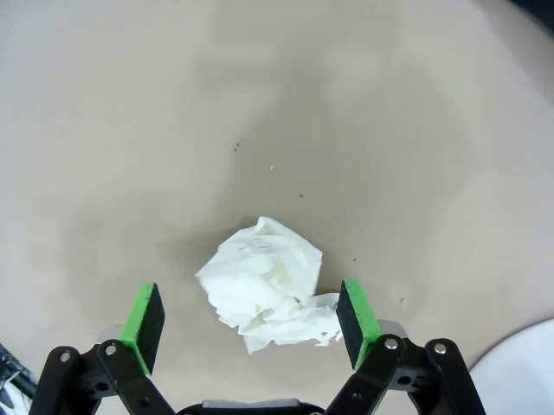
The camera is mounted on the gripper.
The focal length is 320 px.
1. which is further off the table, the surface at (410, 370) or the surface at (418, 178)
the surface at (410, 370)
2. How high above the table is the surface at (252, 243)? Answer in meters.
around 0.021 m
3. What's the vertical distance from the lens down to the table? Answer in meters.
around 0.135 m
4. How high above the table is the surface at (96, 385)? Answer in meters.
around 0.088 m
